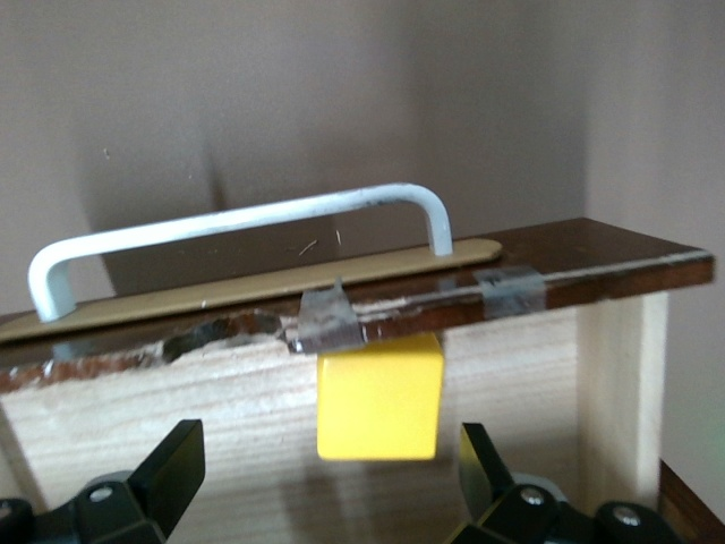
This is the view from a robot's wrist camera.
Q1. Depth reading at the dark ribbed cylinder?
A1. Can't see any dark ribbed cylinder

Q2. How much more distant from the viewpoint is the spot at pixel 677,362 than the spot at pixel 491,290?
A2. Around 23.2 cm

Q3. Does this frame include the block?
A3. Yep

